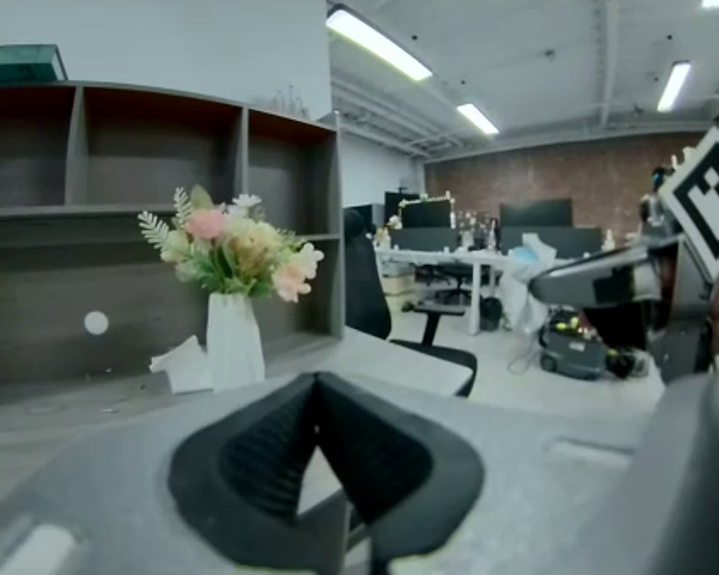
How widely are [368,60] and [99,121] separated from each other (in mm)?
2846

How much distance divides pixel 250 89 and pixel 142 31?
0.304 metres

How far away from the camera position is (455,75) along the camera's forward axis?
244.0 cm

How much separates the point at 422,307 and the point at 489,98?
3.508 meters

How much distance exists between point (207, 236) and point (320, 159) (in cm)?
49.1

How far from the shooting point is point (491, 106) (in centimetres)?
317.4

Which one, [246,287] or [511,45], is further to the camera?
[511,45]

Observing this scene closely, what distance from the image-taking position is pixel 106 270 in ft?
1.191

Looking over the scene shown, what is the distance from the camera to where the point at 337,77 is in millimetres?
2275

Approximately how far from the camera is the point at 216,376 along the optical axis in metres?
0.294

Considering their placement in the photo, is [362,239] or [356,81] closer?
[362,239]

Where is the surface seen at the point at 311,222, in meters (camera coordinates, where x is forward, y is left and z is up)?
(0.693, 0.130, 0.180)

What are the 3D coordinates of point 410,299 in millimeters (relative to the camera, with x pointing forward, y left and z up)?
(3331, -648, -155)

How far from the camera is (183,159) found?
42.6 cm

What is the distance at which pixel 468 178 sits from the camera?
4.615 m

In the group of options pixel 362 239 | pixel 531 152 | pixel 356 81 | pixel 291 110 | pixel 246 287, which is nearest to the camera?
pixel 246 287

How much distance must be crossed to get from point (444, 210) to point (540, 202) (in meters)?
0.868

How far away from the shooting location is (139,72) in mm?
299

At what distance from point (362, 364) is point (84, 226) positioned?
64.0 centimetres

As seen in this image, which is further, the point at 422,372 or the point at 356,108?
the point at 356,108

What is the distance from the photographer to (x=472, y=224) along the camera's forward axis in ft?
8.007

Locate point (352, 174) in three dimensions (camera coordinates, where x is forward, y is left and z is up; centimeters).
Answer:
(400.0, 6.9, 184.4)

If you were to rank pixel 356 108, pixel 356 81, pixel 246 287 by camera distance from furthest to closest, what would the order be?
pixel 356 108 → pixel 356 81 → pixel 246 287
